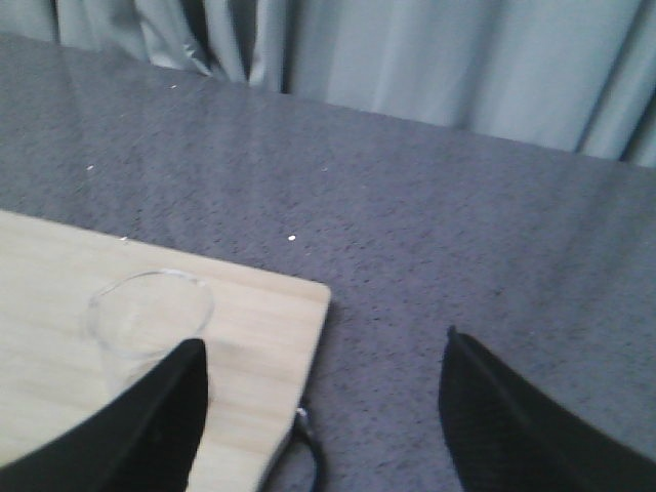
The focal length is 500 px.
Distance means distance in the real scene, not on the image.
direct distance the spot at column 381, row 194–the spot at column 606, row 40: 10.6 inches.
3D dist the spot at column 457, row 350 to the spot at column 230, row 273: 9.1 inches.
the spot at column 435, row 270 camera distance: 14.8 inches.
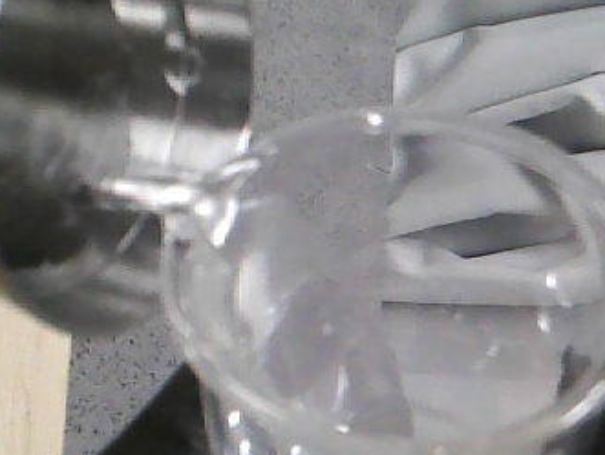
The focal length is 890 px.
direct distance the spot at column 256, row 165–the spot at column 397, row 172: 0.7 inches.
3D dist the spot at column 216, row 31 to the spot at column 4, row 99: 1.0 inches.
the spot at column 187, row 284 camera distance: 3.9 inches.
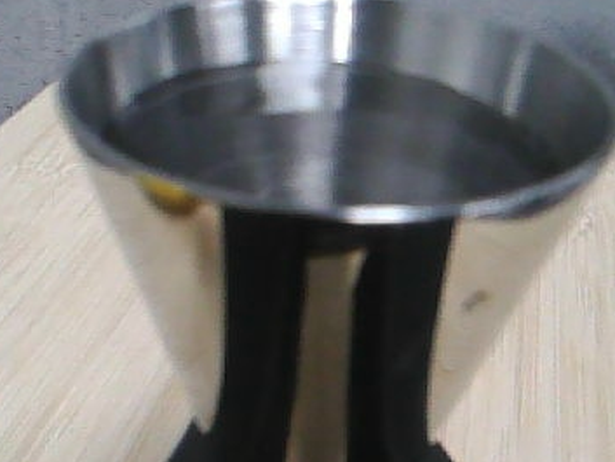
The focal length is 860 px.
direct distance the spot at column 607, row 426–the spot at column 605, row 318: 1.6 inches.
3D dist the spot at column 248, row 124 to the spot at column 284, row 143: 0.2 inches.
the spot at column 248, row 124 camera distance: 4.0 inches.
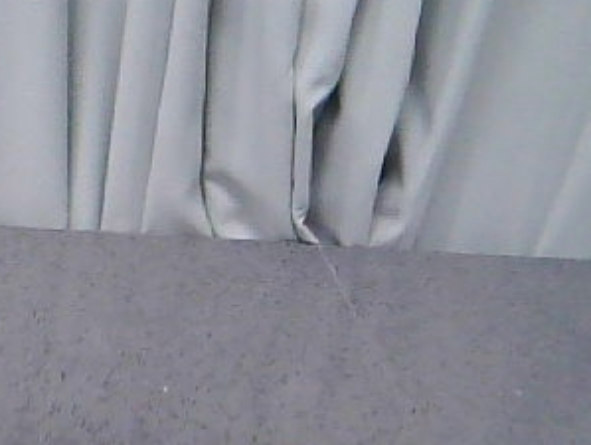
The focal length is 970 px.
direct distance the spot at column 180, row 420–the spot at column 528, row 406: 9.5 inches.
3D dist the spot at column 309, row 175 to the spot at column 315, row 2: 5.3 inches.
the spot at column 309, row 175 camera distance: 30.1 inches.
